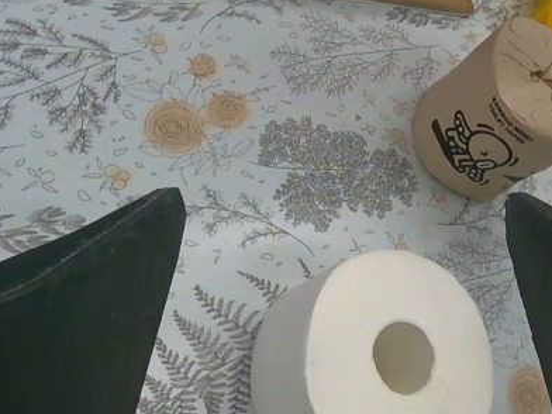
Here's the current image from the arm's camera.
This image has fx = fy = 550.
Operator: If every pixel's y is replaced by the image height minus y, which side of the white roll near 373,364 does the tan-wrapped roll near 517,107 land on, right or left?
Robot: right
Operator: In a horizontally flipped copy of this photo, is the tan-wrapped roll near 517,107 to the right or left of the white roll near 373,364?
Robot: left
Operator: Which is safer from a crop that removes the top part of the photo, the white roll near 373,364 or the tan-wrapped roll near 517,107?
Robot: the white roll
